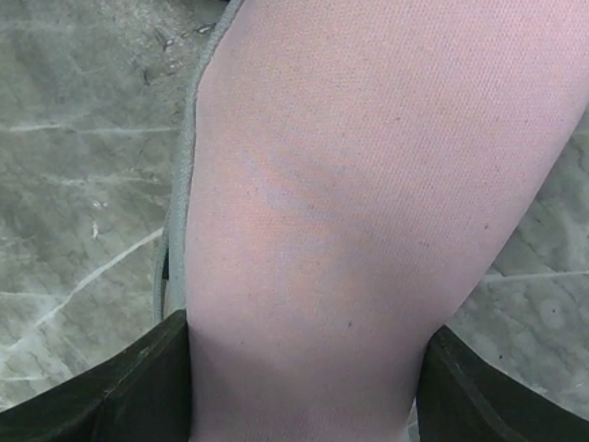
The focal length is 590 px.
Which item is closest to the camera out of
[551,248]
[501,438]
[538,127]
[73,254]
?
[501,438]

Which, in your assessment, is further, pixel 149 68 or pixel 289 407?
pixel 149 68

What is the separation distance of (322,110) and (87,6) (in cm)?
9.7

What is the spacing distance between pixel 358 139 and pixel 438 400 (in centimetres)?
5.1

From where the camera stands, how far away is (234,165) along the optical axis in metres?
0.12

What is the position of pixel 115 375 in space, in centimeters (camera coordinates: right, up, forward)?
(-3.1, -2.7, 10.1)

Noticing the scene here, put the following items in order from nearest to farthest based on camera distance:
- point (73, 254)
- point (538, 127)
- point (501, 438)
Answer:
1. point (501, 438)
2. point (538, 127)
3. point (73, 254)

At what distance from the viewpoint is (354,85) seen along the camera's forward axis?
0.348 feet

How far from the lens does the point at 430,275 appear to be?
0.12 meters

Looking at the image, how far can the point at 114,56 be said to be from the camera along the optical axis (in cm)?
17.2

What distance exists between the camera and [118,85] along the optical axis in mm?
174

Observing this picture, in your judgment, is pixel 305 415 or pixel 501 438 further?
pixel 305 415

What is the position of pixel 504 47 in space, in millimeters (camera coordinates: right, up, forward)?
(37, 30, 101)

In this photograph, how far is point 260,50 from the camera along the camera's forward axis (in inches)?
4.36

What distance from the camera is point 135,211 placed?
18.4 cm

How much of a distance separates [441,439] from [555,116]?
0.06 meters

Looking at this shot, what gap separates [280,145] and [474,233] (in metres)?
0.04

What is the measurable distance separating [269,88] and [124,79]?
78 millimetres

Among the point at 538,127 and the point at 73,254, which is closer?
the point at 538,127

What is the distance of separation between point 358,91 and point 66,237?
0.402ft

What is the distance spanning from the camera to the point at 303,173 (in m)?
0.11

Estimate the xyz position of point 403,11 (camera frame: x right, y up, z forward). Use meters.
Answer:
(0.019, 0.036, 0.102)

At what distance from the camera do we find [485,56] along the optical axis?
102 millimetres
